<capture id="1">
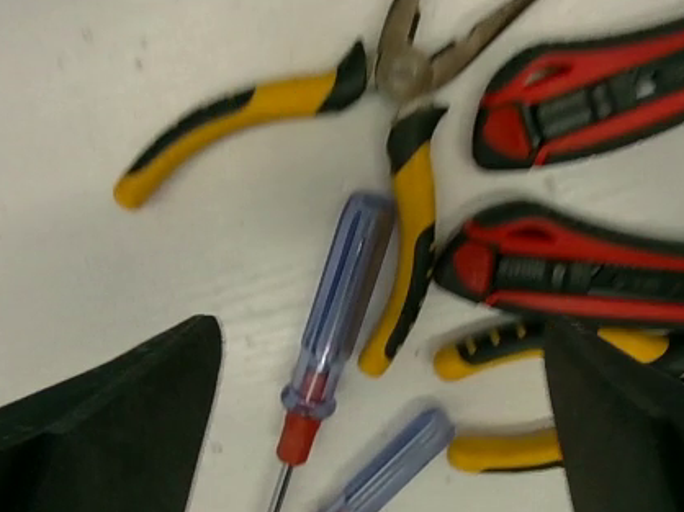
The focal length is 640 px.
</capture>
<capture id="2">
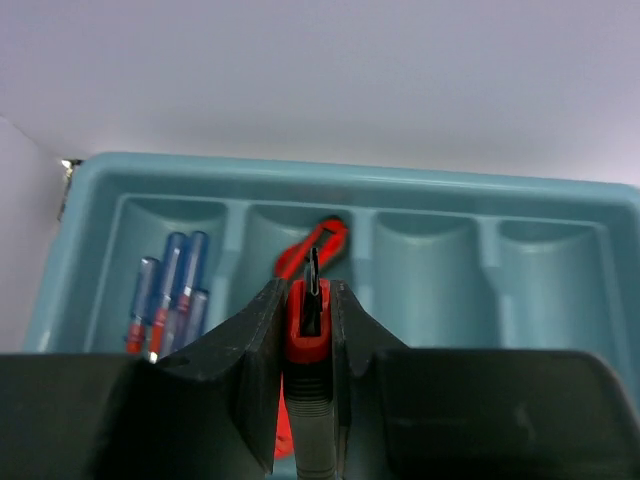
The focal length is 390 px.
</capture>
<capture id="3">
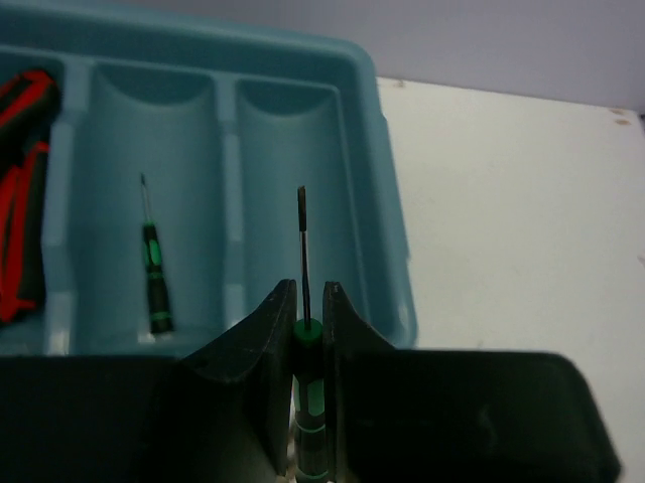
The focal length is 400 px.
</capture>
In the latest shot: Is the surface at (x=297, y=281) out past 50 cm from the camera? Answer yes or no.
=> No
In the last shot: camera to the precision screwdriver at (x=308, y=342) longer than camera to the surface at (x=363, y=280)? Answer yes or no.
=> No
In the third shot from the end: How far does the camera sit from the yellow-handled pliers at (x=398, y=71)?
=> About 20.0 cm
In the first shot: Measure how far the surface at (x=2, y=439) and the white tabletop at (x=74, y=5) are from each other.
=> About 17.1 cm
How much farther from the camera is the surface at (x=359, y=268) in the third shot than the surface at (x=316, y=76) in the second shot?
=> 5.0 cm
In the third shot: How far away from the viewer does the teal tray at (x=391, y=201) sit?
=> About 33.1 cm
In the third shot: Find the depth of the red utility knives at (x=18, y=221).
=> About 28.3 cm
